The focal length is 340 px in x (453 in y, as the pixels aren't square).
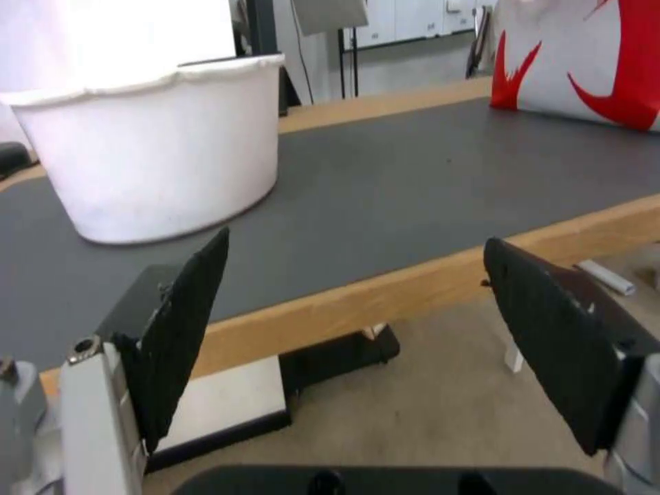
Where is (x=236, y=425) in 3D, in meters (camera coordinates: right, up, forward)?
(-0.295, -0.422, 1.069)

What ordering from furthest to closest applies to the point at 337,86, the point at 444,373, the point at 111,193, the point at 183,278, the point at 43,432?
the point at 337,86, the point at 444,373, the point at 111,193, the point at 183,278, the point at 43,432

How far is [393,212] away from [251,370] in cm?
98.5

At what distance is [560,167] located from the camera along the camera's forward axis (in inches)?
12.34

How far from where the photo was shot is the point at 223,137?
25.3 cm

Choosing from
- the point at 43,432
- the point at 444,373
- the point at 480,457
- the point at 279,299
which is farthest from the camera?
the point at 444,373

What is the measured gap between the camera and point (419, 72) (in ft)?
10.671

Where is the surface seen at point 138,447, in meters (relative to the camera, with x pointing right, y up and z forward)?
(-0.045, -0.035, 0.079)

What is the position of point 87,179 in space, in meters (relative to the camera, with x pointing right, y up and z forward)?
(-0.170, 0.037, 0.234)

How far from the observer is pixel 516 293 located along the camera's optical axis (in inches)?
4.14

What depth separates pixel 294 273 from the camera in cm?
21.8

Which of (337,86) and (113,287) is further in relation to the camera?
(337,86)

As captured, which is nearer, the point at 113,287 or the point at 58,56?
the point at 113,287

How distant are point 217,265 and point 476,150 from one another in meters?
0.344

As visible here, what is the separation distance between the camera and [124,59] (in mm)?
708

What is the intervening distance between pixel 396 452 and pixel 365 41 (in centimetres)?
251.1

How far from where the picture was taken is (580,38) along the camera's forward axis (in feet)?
1.227

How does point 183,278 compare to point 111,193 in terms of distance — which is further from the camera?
point 111,193

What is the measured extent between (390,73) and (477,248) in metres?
3.242

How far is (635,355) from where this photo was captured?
7.0 cm

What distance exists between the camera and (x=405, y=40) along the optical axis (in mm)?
2929

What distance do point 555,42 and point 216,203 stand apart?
1.379ft

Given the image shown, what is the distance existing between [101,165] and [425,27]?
320.3 cm
